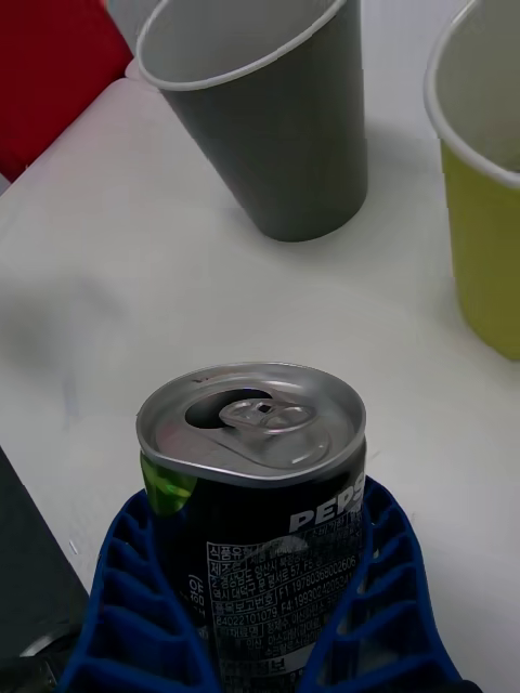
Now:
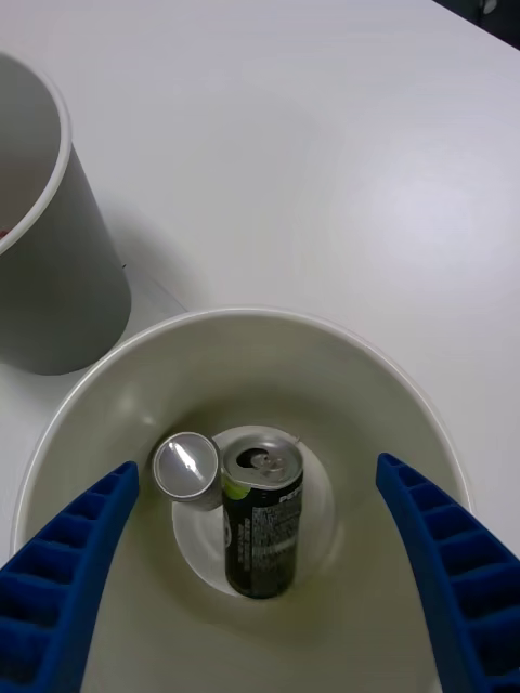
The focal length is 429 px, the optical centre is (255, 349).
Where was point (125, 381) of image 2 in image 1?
[460, 62]
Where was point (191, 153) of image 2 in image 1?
[382, 58]
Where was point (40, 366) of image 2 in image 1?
[308, 219]
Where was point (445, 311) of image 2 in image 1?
out of view
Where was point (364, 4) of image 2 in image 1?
out of view
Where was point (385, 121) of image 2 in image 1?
out of view
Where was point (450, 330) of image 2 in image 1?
out of view
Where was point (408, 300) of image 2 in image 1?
out of view
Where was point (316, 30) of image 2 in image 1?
out of view
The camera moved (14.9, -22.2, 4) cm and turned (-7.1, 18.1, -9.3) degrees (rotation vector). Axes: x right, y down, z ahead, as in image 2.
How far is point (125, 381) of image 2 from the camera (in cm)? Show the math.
In image 1: (460, 62)
Lens distortion: too large to triangulate
Estimated depth ≈ 24.0 cm
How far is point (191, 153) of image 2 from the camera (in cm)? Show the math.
In image 1: (382, 58)
Lens distortion: too large to triangulate
Estimated depth ≈ 55.3 cm
